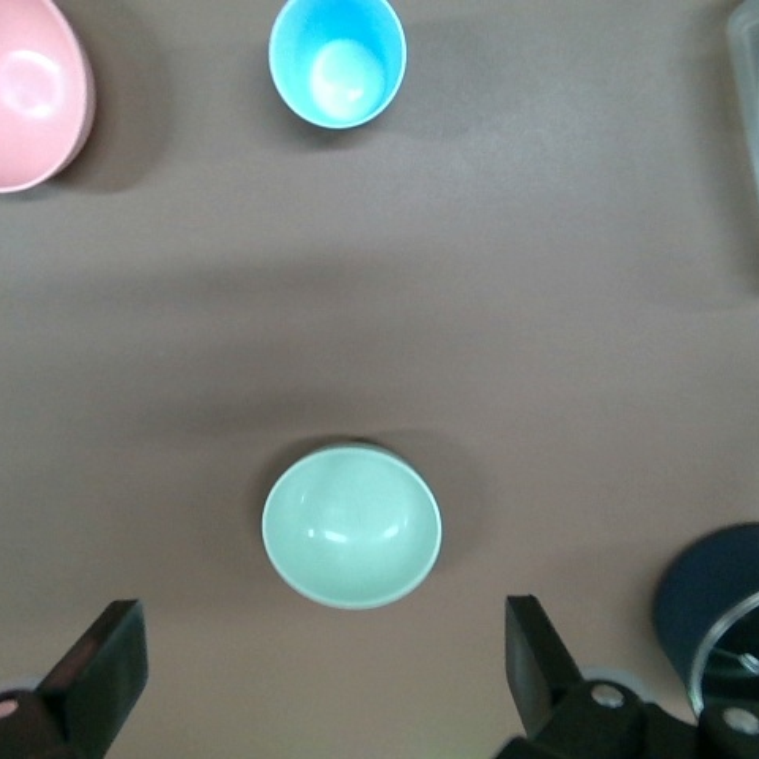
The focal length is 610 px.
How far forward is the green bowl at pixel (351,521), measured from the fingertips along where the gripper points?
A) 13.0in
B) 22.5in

A

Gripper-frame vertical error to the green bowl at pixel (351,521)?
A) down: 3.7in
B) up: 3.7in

A

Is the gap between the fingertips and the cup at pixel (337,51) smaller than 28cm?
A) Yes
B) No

B

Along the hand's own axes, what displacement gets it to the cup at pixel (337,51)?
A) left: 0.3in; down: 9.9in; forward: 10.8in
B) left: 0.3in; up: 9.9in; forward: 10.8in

B

